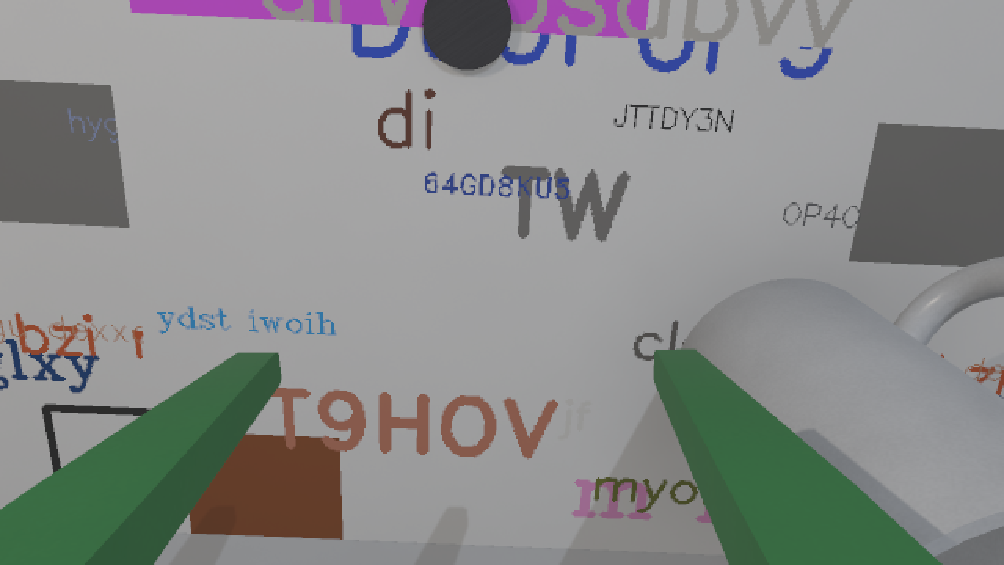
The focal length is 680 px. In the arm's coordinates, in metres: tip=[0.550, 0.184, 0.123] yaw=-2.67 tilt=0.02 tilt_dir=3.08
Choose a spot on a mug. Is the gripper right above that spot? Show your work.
Mug: at (877, 399)
Spot straight below the gripper: (480, 243)
Gap right in the image ≈ 0.085 m
Gap up in the image ≈ -0.015 m
Image right, in the arm's axes = (cos(yaw), sin(yaw)) = (cos(-2.67), sin(-2.67)) = (-0.891, -0.454)
Image up, in the arm's axes = (-sin(yaw), cos(yaw)) = (0.454, -0.891)
Move = gap right × image right + gap up × image up = 0.085 × (-0.891, -0.454) + (-0.015) × (0.454, -0.891) = (-0.083, -0.025) m
Goal = tip + move = (0.550, 0.184) + (-0.083, -0.025) = (0.467, 0.159) m
Distance to move = √((-0.083)² + (-0.025)²) = 0.087 m
Lined up (within 0.02 m)? 0.087 ≥ 0.02, so no
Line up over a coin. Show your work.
Coin: at (466, 30)
Spot straight below the gripper: (480, 243)
Gap right in the image ≈ -0.003 m
Gap up in the image ≈ 0.061 m
Image right, in the arm's axes = (cos(yaw), sin(yaw)) = (cos(-2.67), sin(-2.67)) = (-0.891, -0.454)
Image up, in the arm's axes = (-sin(yaw), cos(yaw)) = (0.454, -0.891)
Move = gap right × image right + gap up × image up = -0.003 × (-0.891, -0.454) + 0.061 × (0.454, -0.891) = (0.030, -0.053) m
Goal = tip + move = (0.550, 0.184) + (0.030, -0.053) = (0.580, 0.131) m
Distance to move = √(0.030² + (-0.053)²) = 0.061 m
Lined up before the move (within 0.02 m)? 0.061 ≥ 0.02, so no
